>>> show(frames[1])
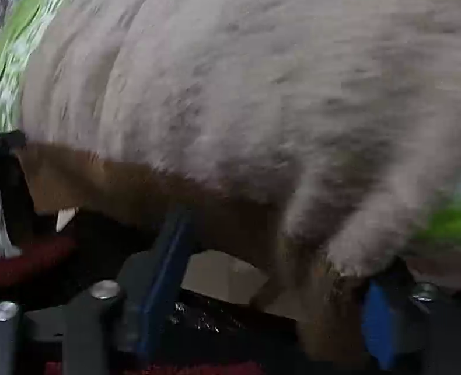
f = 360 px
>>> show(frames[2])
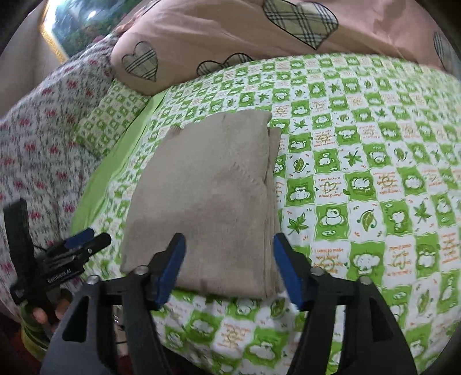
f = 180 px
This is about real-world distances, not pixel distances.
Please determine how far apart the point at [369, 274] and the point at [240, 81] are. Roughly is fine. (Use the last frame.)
~19 inches
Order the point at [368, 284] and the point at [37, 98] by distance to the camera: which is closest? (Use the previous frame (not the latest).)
the point at [368, 284]
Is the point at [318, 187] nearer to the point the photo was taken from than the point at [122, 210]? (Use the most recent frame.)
yes
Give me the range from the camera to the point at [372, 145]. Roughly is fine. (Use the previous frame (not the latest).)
~3 inches
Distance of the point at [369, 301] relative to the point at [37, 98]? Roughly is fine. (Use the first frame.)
~12 inches
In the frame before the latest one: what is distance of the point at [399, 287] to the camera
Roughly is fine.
~3 inches
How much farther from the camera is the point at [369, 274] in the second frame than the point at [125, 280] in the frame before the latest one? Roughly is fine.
1 inch
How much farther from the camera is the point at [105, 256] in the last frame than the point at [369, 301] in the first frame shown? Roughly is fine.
8 inches
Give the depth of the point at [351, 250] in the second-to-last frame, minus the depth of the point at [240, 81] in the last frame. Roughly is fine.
-13 inches
